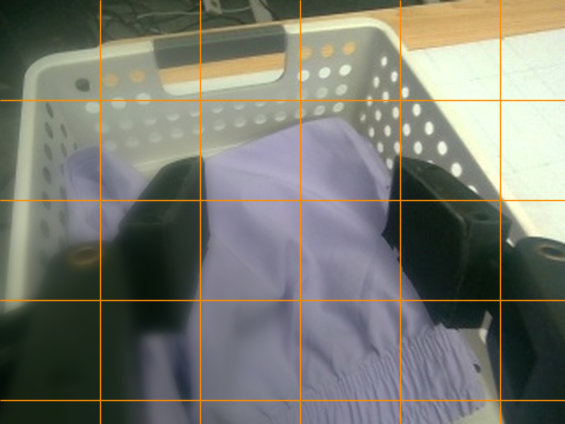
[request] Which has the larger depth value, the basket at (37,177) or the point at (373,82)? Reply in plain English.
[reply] Of the basket at (37,177) and the point at (373,82), the one farther from the camera is the point at (373,82).
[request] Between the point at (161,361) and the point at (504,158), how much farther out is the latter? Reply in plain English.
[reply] From the camera, the point at (504,158) is more distant than the point at (161,361) by 152 millimetres.
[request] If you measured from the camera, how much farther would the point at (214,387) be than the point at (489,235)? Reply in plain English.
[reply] The range offset of the point at (214,387) beyond the point at (489,235) is 70 millimetres.
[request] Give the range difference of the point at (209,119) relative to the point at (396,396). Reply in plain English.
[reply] Taking the point at (396,396) as the reference, the point at (209,119) is farther away by 85 millimetres.
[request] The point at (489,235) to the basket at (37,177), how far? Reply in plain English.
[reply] A string stretched from the point at (489,235) to the basket at (37,177) would measure 177 millimetres.
